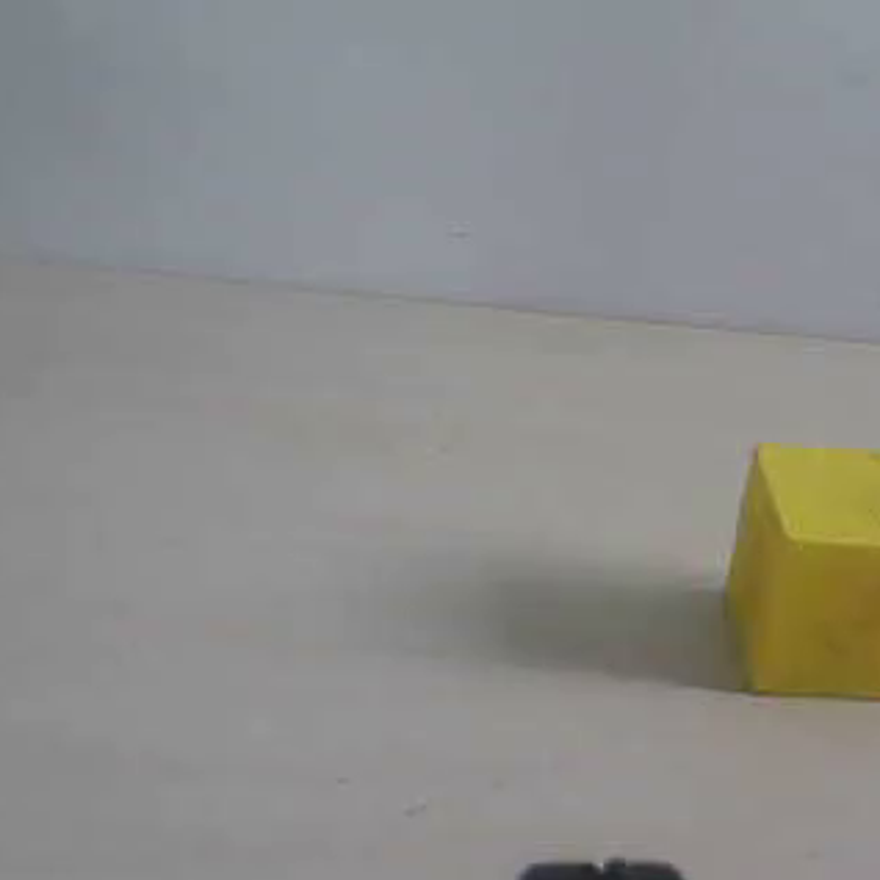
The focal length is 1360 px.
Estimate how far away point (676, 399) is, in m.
0.59
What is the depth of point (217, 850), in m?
0.35
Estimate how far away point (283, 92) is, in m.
0.58
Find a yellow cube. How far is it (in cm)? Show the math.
Position in the image: (850, 574)
Endpoints: (845, 699), (858, 450)
Span in pixels = √((858 − 845)² + (699 − 450)²) = 249 px
True span ≈ 7.9 cm
Depth = focal length × true span / span in pixels = 1360 × 7.9 / 249 = 43.1 cm
